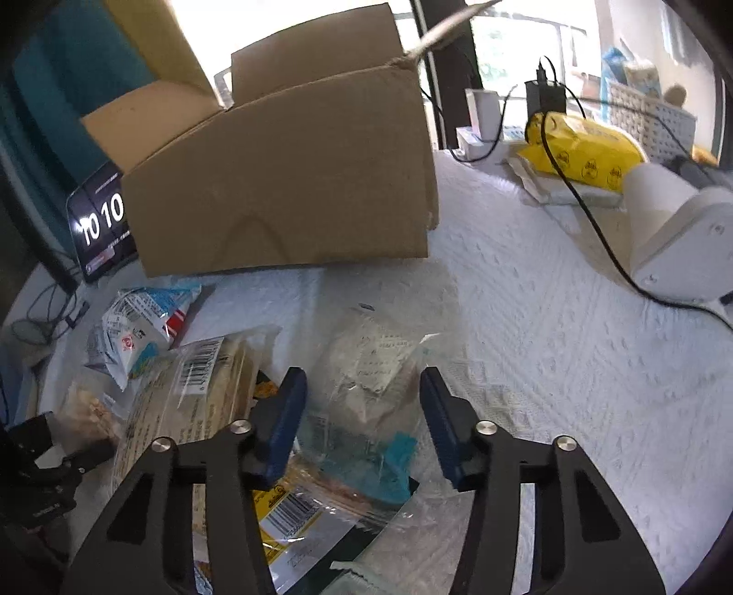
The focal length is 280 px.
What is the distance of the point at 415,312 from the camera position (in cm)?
16.7

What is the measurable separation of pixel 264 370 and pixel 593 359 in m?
0.195

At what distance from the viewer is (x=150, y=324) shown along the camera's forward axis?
0.171m

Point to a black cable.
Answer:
[596, 229]

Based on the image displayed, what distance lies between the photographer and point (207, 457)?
0.200 ft

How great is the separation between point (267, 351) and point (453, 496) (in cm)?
14.0

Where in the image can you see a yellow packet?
(587, 147)

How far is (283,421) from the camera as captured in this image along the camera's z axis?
85 mm

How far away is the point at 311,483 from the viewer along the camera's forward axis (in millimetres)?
102

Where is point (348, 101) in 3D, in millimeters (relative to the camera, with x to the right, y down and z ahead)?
(-8, -109, 127)

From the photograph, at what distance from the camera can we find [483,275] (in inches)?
6.74

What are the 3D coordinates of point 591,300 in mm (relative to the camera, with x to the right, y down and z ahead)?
(144, 0, 134)

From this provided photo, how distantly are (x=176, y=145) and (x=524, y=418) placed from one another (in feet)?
0.908

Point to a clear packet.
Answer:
[371,366]

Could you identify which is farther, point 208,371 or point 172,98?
point 172,98

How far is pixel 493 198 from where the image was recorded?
8.74 inches

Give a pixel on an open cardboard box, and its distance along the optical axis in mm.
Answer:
(284, 183), 156 mm

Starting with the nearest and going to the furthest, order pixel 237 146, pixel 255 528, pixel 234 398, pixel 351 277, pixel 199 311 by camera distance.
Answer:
pixel 255 528
pixel 234 398
pixel 237 146
pixel 351 277
pixel 199 311

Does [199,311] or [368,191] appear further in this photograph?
[199,311]

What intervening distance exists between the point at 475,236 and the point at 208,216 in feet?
0.651

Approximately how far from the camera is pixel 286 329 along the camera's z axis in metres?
0.184
